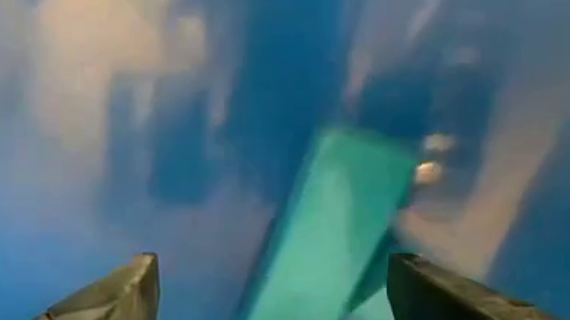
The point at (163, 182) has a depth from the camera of 13.8cm.
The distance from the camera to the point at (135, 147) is 13.5cm.
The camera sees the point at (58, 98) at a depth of 13.0cm.
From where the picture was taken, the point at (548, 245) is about 14.3cm away.
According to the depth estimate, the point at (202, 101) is 13.2cm from the camera.
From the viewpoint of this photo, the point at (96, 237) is 14.1cm away.
